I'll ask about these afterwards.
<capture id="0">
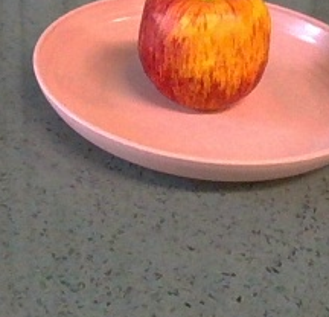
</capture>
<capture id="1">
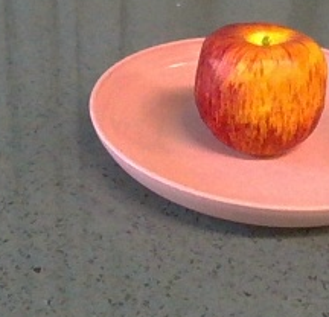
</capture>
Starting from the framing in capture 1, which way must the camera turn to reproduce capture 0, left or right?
right
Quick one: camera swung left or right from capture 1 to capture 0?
right
